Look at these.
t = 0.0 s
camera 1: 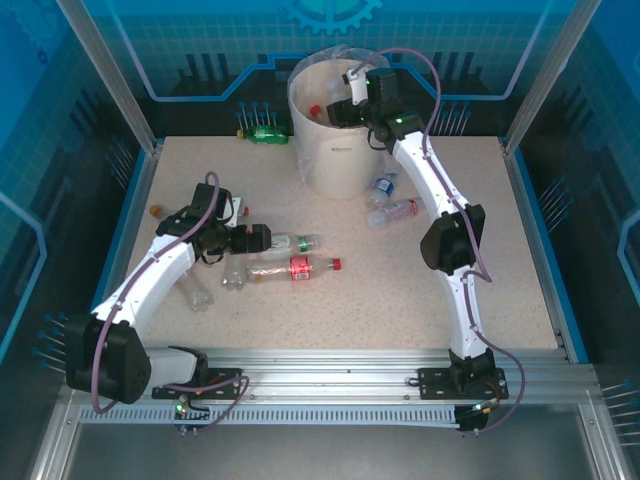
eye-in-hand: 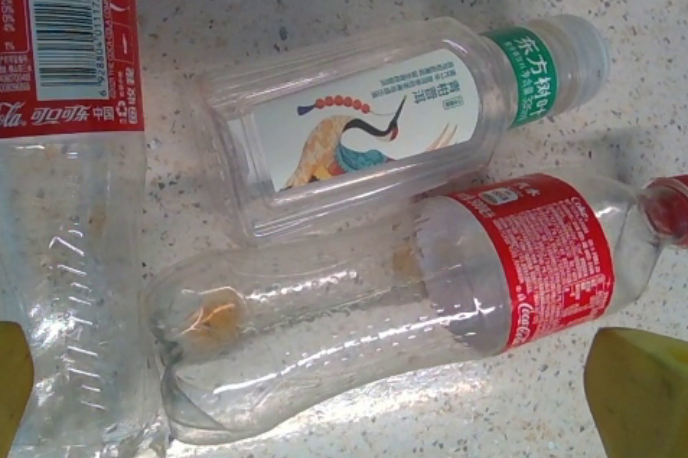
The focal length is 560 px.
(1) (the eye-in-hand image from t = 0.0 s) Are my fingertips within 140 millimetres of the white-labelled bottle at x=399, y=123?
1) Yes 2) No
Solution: 1
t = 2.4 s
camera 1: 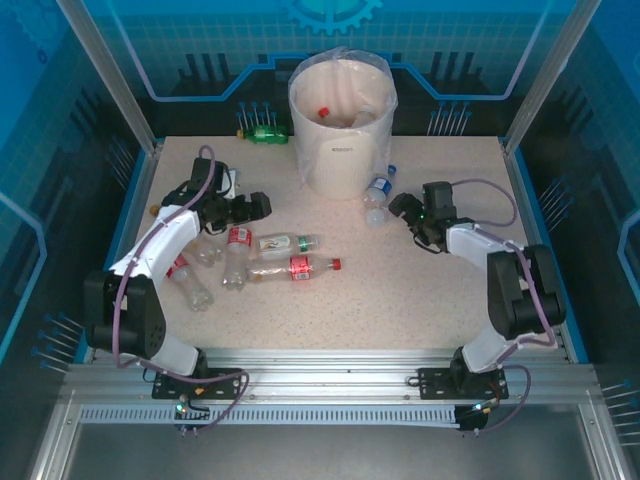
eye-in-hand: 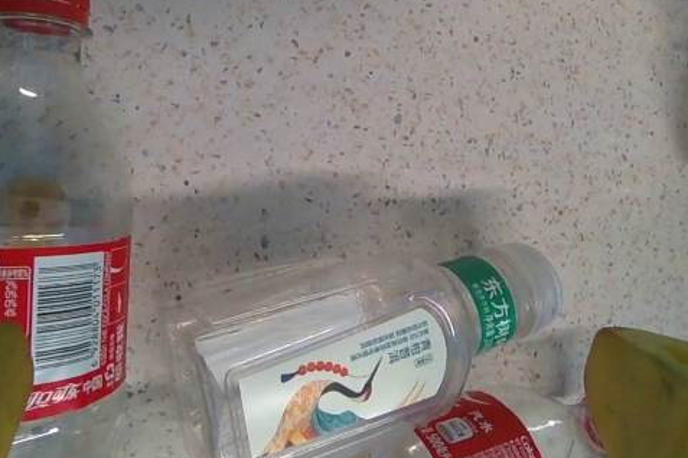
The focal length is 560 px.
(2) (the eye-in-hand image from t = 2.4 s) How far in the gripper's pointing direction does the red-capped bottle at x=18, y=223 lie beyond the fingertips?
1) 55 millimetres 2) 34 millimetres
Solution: 1
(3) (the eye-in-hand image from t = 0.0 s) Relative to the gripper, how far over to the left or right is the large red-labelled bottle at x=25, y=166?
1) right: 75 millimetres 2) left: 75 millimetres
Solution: 2
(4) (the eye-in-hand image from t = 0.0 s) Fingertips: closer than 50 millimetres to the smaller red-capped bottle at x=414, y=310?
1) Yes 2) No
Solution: 2
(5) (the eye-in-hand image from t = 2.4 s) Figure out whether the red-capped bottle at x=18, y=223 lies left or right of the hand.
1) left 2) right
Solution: 1
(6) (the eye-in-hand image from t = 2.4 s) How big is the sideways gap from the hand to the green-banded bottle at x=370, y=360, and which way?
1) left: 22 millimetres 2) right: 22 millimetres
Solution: 2
